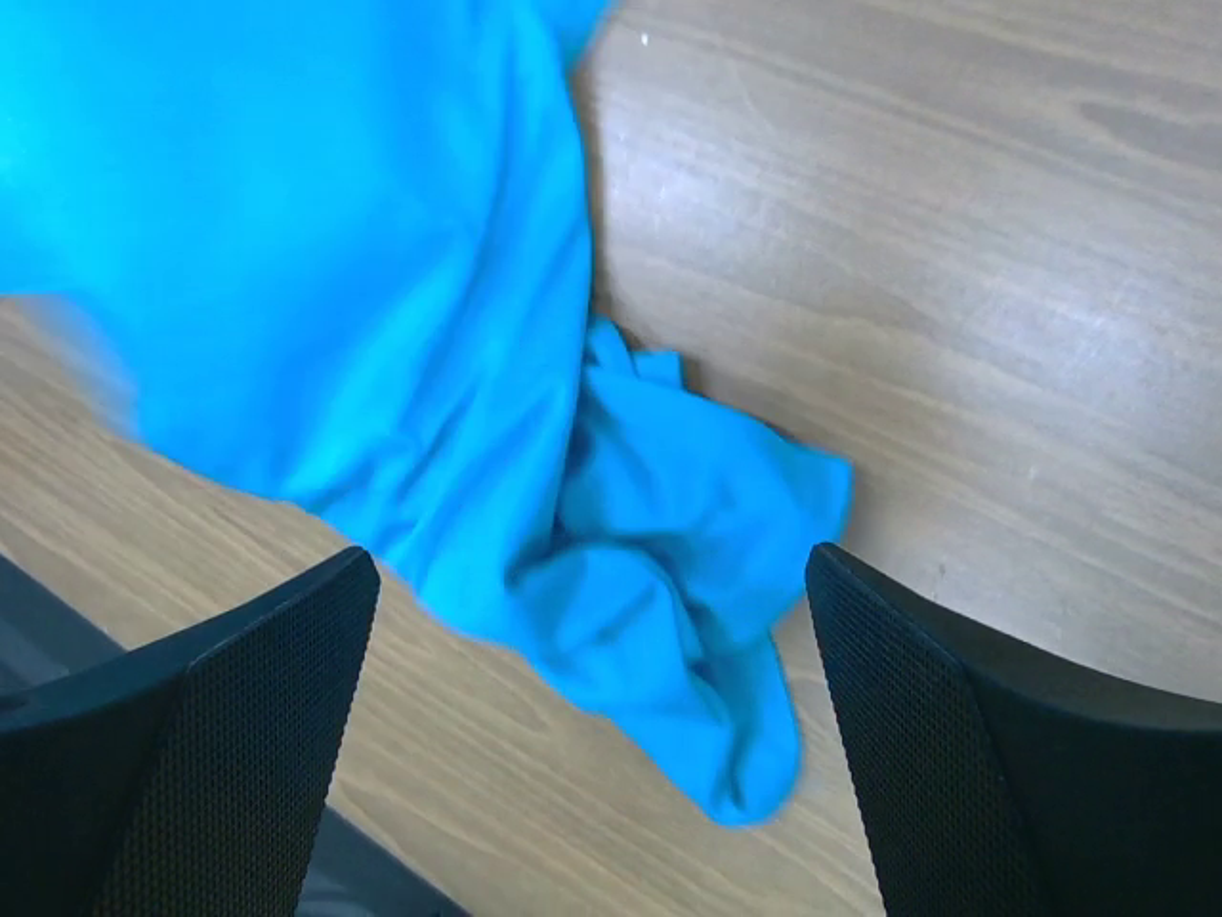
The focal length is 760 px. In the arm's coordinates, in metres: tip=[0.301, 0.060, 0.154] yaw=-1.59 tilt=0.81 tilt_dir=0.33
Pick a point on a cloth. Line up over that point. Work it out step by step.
Cloth: pixel (302, 211)
Going straight down, the gripper lands at: (715, 478)
Offset right in the image ~ -0.147 m
Offset up in the image ~ 0.095 m
Image right, in the arm's axes = (cos(yaw), sin(yaw)) = (cos(-1.59), sin(-1.59)) = (-0.019, -1.000)
Image up, in the arm's axes = (-sin(yaw), cos(yaw)) = (1.000, -0.019)
Move = offset right * image right + offset up * image up = -0.147 * (-0.019, -1.000) + 0.095 * (1.000, -0.019) = (0.098, 0.145) m
New position = tip + move = (0.301, 0.060) + (0.098, 0.145) = (0.399, 0.205) m
Length of the move = sqrt(0.098**2 + 0.145**2) = 0.175 m
Lined up before the move (within 0.02 m)? 0.175 >= 0.02, so no
